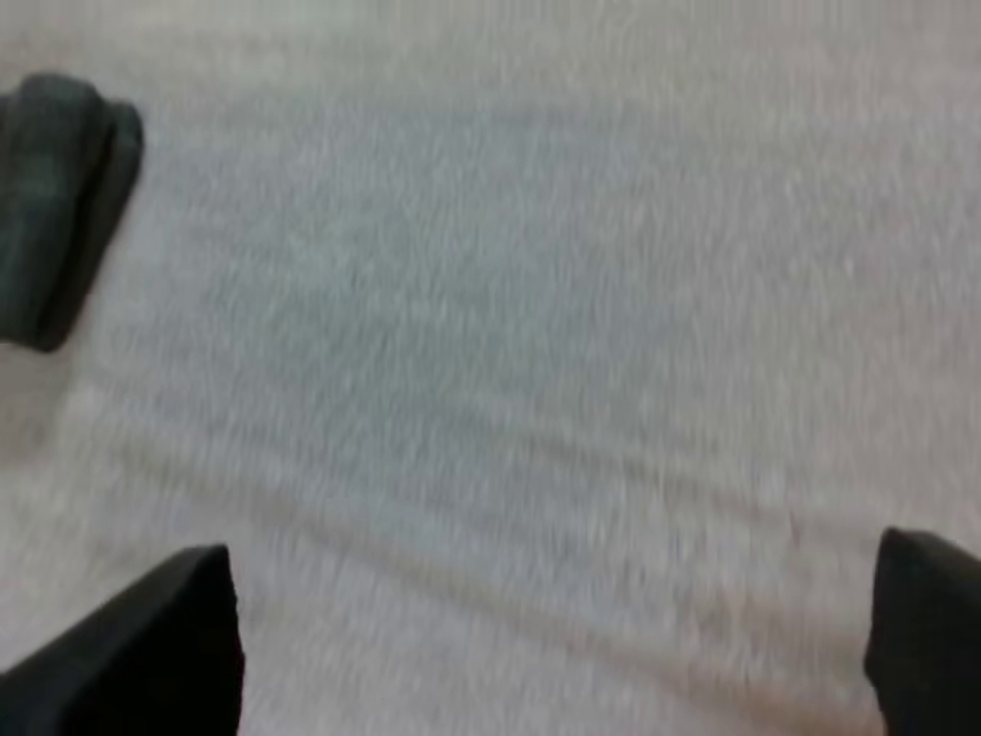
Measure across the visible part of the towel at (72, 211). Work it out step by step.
True span: about 14.7 cm
Opposite edges: (72, 77), (72, 327)
Span in the image = 327 - 77 = 250 px
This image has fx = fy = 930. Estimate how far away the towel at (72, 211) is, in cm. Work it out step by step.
Distance from the camera = focal length * true span / span in the image = 930 * 14.7 / 250 = 54.7 cm
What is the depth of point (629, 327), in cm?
44.8
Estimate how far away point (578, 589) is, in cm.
40.7
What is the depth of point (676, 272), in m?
0.45
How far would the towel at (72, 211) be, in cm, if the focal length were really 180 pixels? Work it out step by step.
Distance from the camera = focal length * true span / span in the image = 180 * 14.7 / 250 = 10.6 cm
